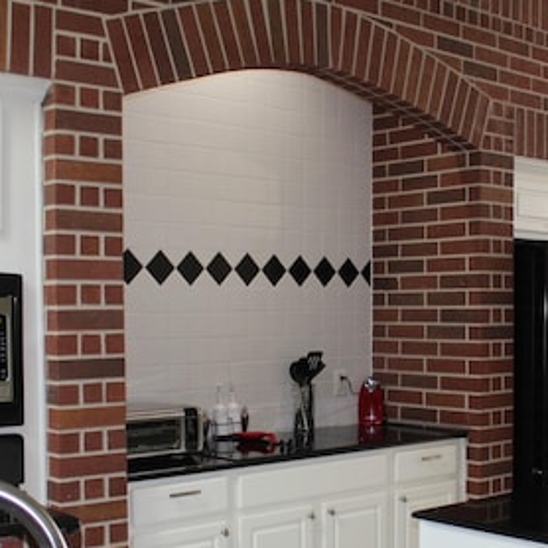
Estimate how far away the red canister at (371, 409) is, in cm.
473.4
